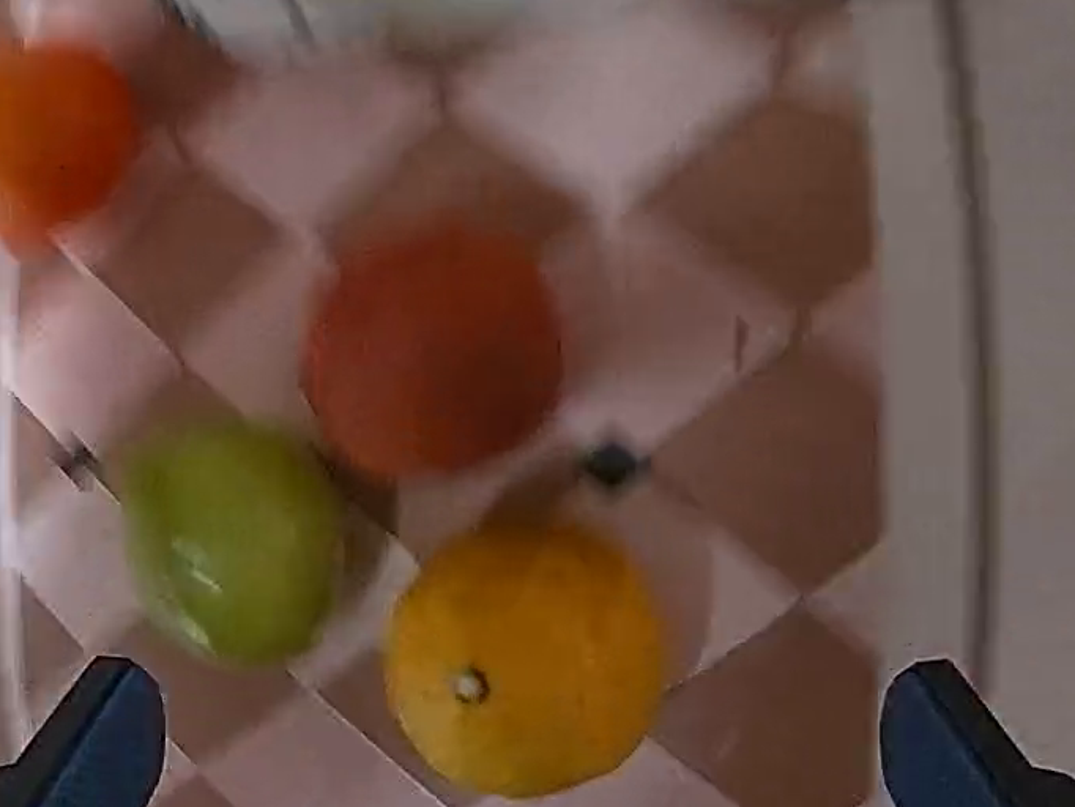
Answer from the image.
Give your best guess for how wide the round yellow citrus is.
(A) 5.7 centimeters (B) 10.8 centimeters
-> (A) 5.7 centimeters
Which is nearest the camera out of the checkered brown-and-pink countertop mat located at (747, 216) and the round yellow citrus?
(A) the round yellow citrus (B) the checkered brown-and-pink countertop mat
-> (A) the round yellow citrus
